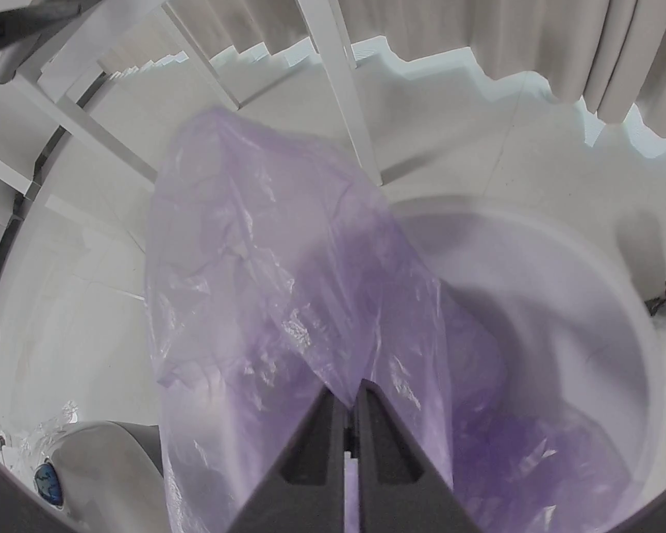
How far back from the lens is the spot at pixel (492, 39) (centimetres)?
32.7cm
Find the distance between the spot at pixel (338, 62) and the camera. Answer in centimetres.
22.7cm
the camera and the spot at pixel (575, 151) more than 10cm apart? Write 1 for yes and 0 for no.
1
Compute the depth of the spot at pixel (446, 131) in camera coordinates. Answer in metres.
0.421m
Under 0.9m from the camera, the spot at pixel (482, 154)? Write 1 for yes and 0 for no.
1
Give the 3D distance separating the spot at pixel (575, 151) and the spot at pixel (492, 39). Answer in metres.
0.249m
